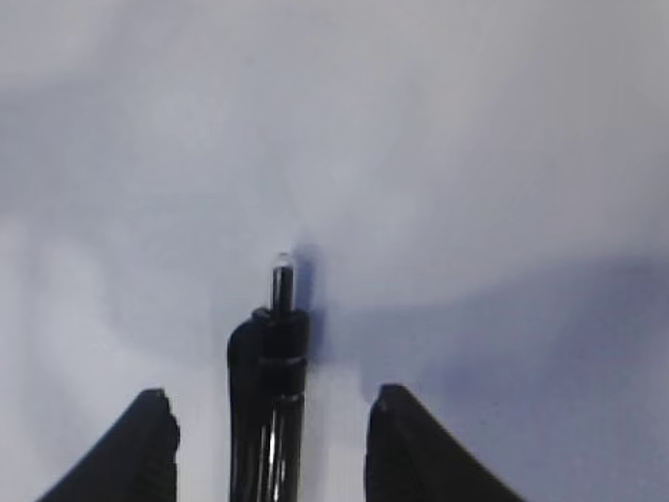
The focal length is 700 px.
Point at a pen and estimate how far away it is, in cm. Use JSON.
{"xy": [268, 348], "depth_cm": 13.2}
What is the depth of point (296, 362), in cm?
13.3
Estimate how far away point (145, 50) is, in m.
0.14
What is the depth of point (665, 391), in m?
0.13
